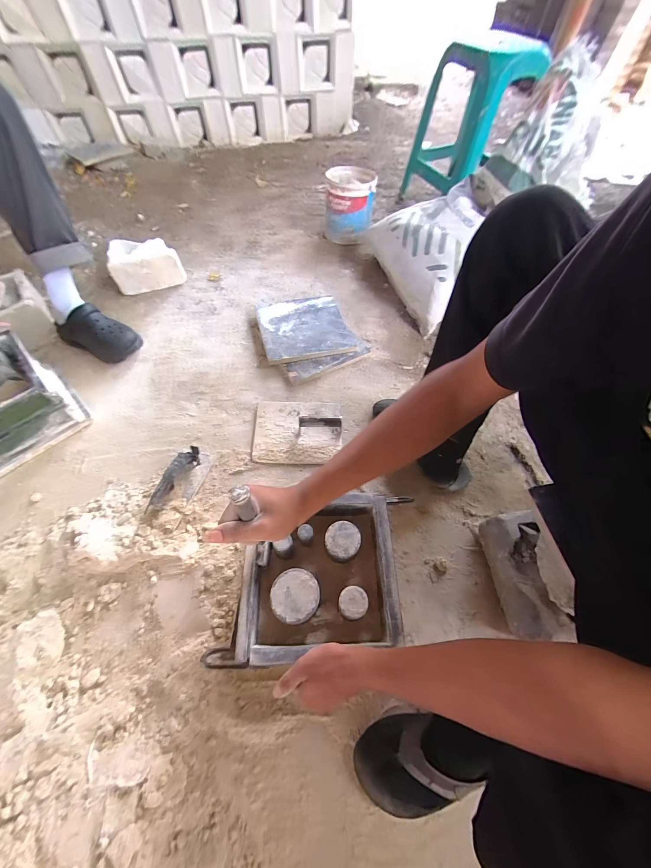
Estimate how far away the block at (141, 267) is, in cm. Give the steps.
Edges: (106, 266), (183, 267)
Physical span ≈ 24.6 cm
Apparent span = √((183 - 106)² + (267 - 266)²) = 77 px
Focal length ≈ 310 px
Depth = focal length · physical span / apparent span = 310 · 24.6 / 77 = 99.0 cm
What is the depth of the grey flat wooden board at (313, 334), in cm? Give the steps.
Edges: (264, 351), (356, 336)
Physical span ≈ 27.7 cm
Apparent span = √((356 - 264)² + (351 - 336)²) = 93 px
Depth = focal length · physical span / apparent span = 310 · 27.7 / 93 = 92.3 cm
